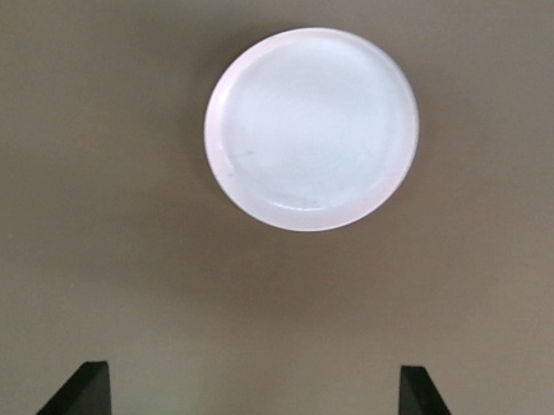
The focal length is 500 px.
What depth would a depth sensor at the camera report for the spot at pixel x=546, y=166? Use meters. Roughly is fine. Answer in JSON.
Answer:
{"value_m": 0.46}
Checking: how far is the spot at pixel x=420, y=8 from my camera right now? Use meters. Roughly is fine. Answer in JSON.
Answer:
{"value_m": 0.40}
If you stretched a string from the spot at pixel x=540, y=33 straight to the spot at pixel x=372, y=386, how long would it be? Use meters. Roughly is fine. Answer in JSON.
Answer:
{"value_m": 0.42}
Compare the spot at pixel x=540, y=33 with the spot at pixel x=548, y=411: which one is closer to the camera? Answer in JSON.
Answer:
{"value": "spot at pixel x=540, y=33"}
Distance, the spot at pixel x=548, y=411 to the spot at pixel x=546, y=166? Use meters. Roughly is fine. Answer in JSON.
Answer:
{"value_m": 0.34}
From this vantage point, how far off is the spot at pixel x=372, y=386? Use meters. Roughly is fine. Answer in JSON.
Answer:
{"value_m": 0.59}
